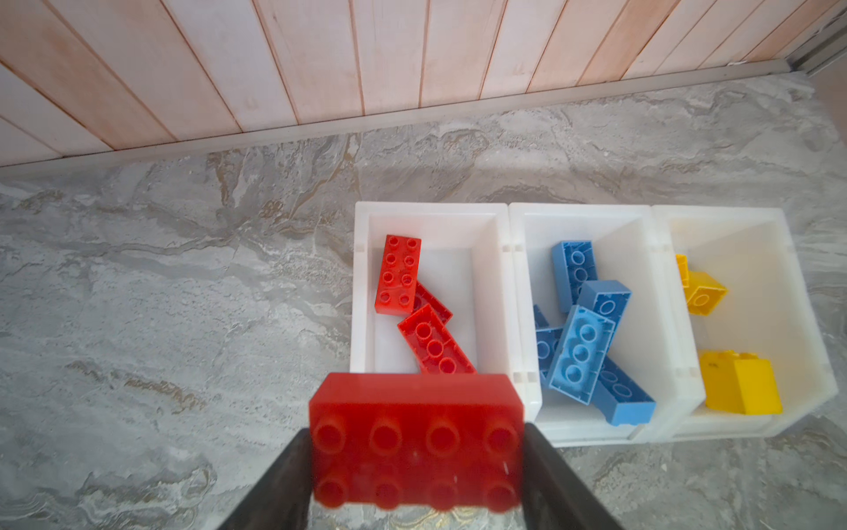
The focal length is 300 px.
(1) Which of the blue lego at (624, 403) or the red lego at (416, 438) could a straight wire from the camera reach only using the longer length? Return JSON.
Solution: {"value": "the blue lego"}
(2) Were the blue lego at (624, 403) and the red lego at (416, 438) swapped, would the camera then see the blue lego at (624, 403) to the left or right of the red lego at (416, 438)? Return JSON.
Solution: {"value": "left"}
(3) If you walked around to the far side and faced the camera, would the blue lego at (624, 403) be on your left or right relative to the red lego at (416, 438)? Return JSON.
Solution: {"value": "left"}
